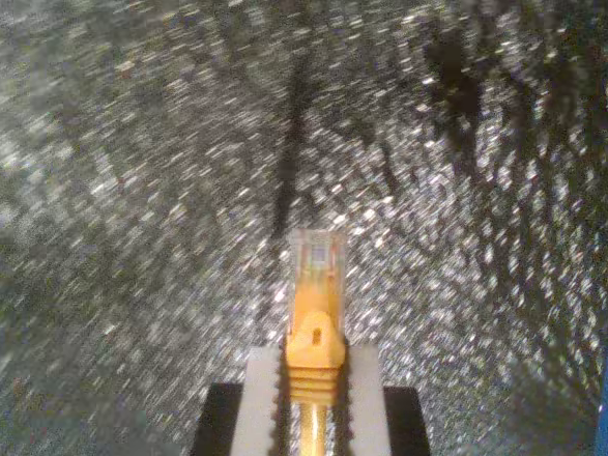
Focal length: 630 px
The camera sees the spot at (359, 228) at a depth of 25 cm.
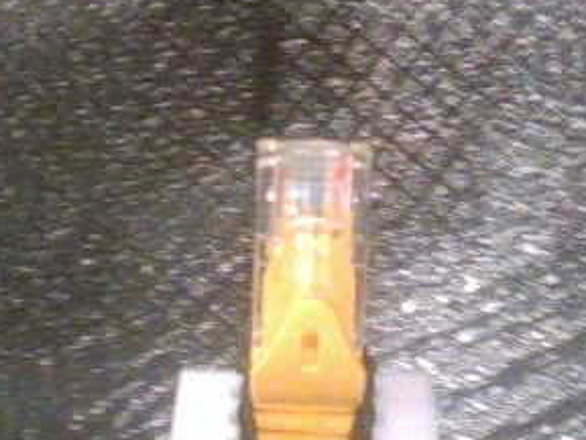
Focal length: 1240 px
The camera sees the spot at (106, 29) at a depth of 35 cm.
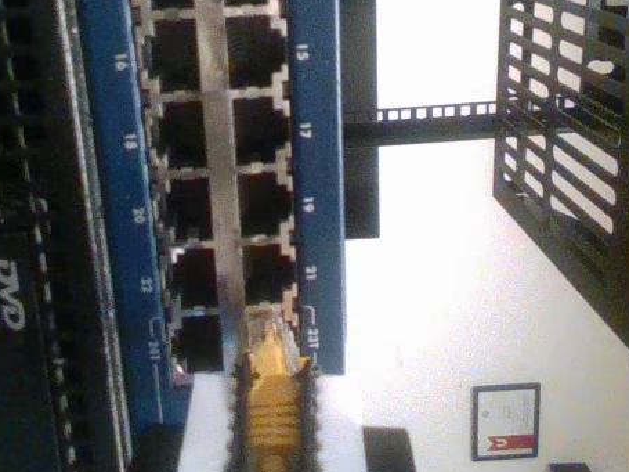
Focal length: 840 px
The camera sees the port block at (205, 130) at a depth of 15 cm.
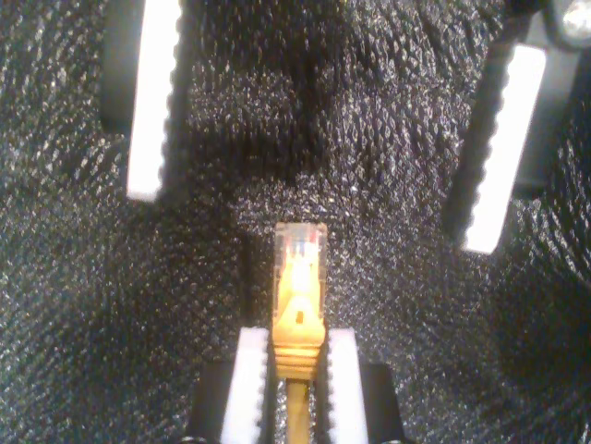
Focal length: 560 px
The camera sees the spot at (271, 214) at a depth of 41 cm.
